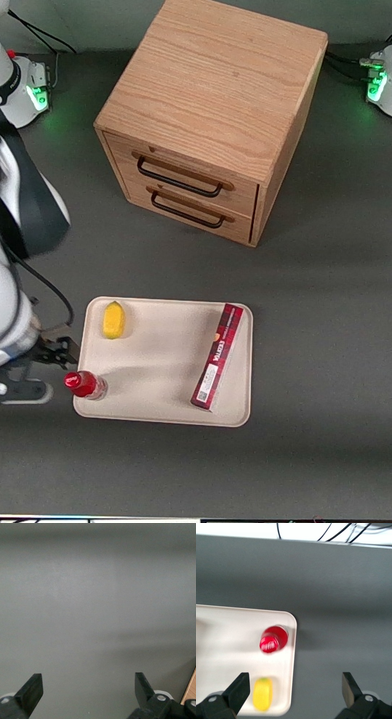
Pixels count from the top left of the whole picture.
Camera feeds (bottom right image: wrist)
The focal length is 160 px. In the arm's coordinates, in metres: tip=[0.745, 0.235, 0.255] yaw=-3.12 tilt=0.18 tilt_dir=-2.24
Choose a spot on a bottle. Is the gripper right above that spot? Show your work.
Bottle: at (273, 639)
Where the gripper would land: (289, 642)
Error right in the picture ≈ -0.034 m
Error up in the picture ≈ 0.019 m
Picture right, in the arm's axes = (cos(yaw), sin(yaw)) = (cos(-3.12), sin(-3.12)) = (-1.000, -0.022)
Picture up, in the arm's axes = (-sin(yaw), cos(yaw)) = (0.022, -1.000)
Move = error right × picture right + error up × picture up = -0.034 × (-1.000, -0.022) + 0.019 × (0.022, -1.000) = (0.034, -0.018) m
New position = tip + move = (0.745, 0.235) + (0.034, -0.018) = (0.779, 0.217) m
Length of the move = √(0.034² + (-0.018)²) = 0.038 m
Lined up (within 0.02 m)? 0.038 ≥ 0.02, so no
